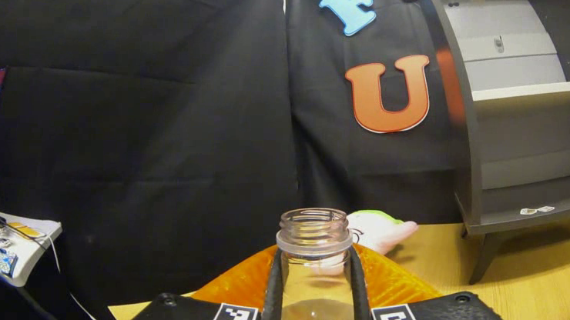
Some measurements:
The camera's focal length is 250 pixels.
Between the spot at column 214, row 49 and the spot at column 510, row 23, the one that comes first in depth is the spot at column 510, row 23.
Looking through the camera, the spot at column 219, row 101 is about 81.5 centimetres away.
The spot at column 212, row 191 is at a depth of 80.3 centimetres.
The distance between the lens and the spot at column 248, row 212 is 85.6 centimetres.
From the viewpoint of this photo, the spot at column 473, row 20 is 39.6 centimetres away.
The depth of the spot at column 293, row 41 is 97.9 centimetres.
